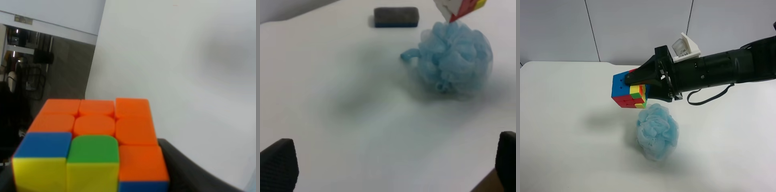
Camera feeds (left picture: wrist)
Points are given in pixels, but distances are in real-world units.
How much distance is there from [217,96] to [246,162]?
87 mm

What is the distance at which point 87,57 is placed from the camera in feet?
7.15

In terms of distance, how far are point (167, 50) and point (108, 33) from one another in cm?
30.1

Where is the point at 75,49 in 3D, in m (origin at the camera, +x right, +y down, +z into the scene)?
(-0.557, -0.521, 2.500)

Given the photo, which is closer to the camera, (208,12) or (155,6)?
(208,12)

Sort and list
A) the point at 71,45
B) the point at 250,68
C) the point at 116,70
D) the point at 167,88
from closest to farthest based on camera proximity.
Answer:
1. the point at 250,68
2. the point at 167,88
3. the point at 116,70
4. the point at 71,45

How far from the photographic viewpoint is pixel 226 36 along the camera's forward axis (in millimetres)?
308

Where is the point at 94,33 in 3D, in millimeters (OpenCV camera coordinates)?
(-167, -314, 1149)

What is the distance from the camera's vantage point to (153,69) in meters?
0.46

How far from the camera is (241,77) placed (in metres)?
0.28

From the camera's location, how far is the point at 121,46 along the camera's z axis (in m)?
0.59

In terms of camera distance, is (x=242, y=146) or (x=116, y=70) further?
(x=116, y=70)

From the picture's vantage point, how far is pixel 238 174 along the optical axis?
282 millimetres

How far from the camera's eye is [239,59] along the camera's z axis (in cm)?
29.0

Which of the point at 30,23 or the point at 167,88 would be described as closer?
the point at 167,88

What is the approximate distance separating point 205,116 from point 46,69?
11.444ft

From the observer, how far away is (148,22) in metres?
0.48

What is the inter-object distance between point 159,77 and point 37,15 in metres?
0.81

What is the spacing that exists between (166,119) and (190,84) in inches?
3.05

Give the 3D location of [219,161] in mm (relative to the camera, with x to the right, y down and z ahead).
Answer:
(110, 75, 306)

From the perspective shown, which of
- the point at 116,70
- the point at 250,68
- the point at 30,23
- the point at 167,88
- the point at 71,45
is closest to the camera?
the point at 250,68

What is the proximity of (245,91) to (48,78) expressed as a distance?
339.5 cm

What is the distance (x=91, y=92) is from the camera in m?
0.76
